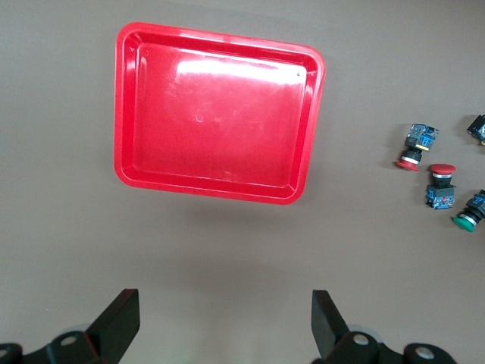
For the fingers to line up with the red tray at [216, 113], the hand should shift 4.0 centimeters left.
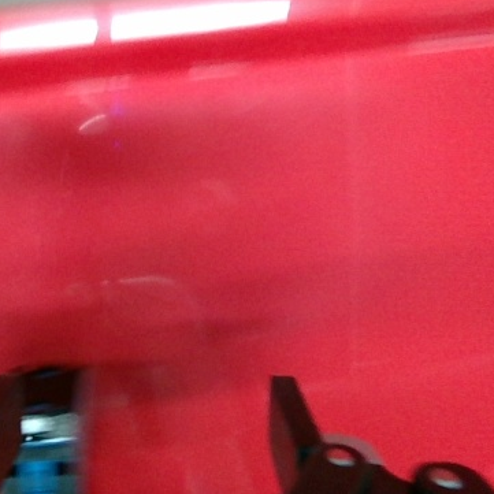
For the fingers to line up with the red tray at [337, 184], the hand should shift 7.3 centimeters right.
